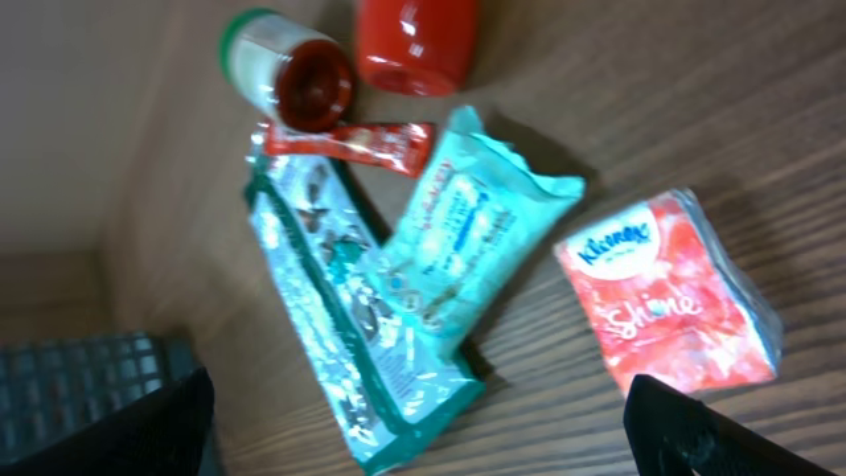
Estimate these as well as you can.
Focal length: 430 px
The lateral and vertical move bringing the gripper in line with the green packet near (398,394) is 1 centimetre to the left and 13 centimetres down.
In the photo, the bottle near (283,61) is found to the left of the gripper.
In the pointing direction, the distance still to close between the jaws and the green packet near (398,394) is 14 centimetres.
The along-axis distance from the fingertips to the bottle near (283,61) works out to 21 centimetres.
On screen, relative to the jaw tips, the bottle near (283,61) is higher.
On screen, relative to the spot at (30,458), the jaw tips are higher.
